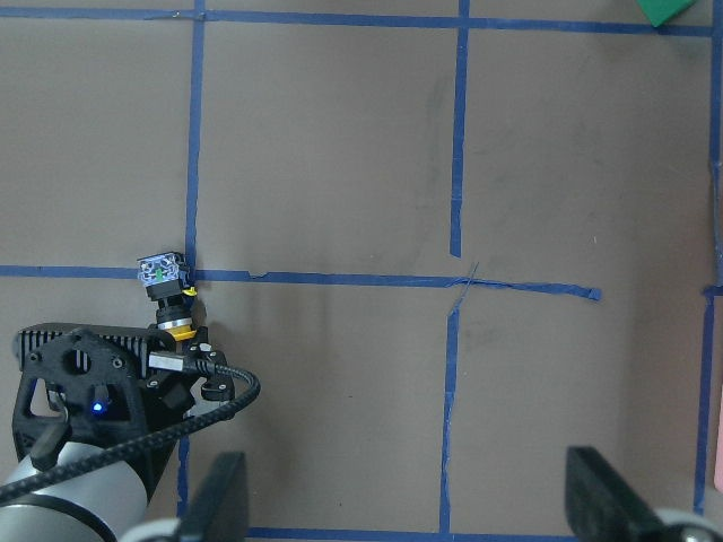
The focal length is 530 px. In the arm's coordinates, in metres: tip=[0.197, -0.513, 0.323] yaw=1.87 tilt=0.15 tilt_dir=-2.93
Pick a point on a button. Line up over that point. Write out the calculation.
Button: pixel (167, 290)
Where the gripper would land: (376, 352)
Gap right in the picture ≈ -0.180 m
Gap up in the picture ≈ 0.062 m
Picture right, in the arm's axes = (cos(yaw), sin(yaw)) = (cos(1.87), sin(1.87)) = (-0.295, 0.956)
Picture up, in the arm's axes = (-sin(yaw), cos(yaw)) = (-0.956, -0.295)
Move = gap right × picture right + gap up × picture up = -0.180 × (-0.295, 0.956) + 0.062 × (-0.956, -0.295) = (-0.006, -0.190) m
Target = tip + move = (0.197, -0.513) + (-0.006, -0.190) = (0.191, -0.703) m
Length of the move = √((-0.006)² + (-0.190)²) = 0.190 m
Lined up already (within 0.02 m)? 0.190 ≥ 0.02, so no
